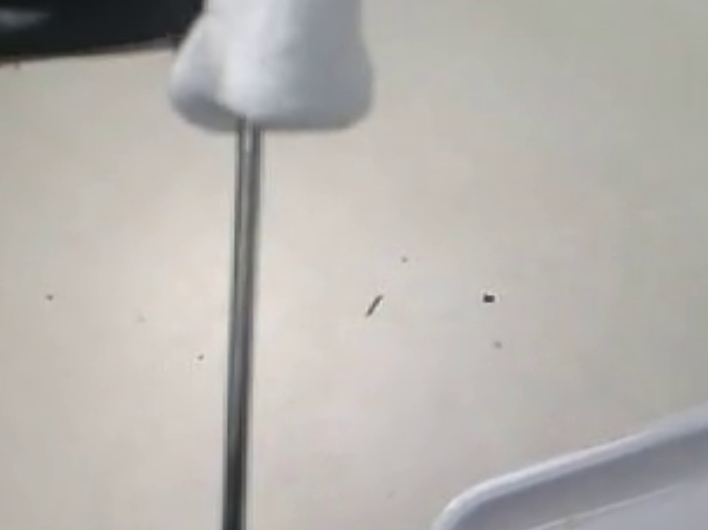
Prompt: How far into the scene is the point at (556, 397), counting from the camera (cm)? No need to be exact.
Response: 36

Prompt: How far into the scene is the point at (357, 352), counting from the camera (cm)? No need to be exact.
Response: 40

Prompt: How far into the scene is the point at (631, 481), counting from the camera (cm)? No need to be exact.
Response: 34

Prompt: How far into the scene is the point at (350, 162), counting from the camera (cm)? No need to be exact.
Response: 44

